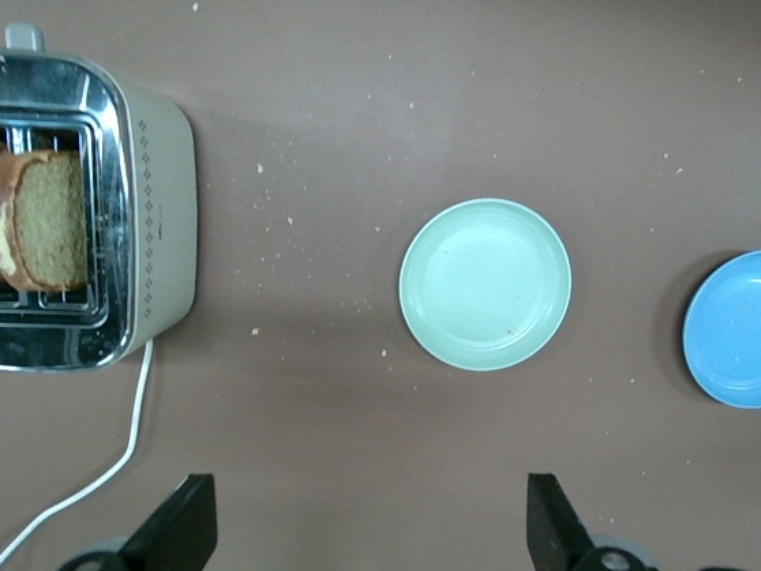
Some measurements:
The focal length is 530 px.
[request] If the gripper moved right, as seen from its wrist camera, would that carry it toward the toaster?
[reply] no
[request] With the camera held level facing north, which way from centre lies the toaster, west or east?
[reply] west
